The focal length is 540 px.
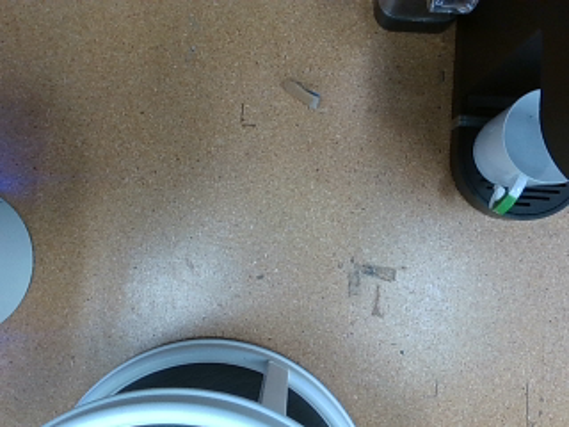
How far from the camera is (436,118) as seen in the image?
52.0cm

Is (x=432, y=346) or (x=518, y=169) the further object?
(x=432, y=346)

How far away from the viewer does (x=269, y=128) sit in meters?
0.521

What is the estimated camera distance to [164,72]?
52.5 centimetres

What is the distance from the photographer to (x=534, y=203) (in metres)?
0.487

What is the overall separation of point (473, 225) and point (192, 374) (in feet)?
0.953

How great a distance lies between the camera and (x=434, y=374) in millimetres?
511

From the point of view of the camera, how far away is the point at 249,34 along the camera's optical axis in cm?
52.5

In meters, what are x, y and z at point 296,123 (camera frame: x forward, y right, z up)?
(0.521, 0.003, 0.086)

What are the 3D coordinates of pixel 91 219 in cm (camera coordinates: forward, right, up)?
(52.0, -19.2, -0.6)

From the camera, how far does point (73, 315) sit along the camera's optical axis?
0.517 meters

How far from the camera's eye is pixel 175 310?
20.31 inches

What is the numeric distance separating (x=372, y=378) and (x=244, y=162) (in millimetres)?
236

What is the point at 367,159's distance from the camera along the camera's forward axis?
519mm

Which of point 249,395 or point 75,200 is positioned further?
point 75,200

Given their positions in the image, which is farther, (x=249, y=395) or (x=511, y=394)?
(x=511, y=394)

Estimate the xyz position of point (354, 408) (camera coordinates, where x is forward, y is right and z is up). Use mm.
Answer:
(510, 57, -182)

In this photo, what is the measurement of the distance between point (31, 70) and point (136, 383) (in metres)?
0.311

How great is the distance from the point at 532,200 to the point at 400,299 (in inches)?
5.80

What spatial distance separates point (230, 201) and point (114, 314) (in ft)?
0.497

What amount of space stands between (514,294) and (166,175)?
34.7cm
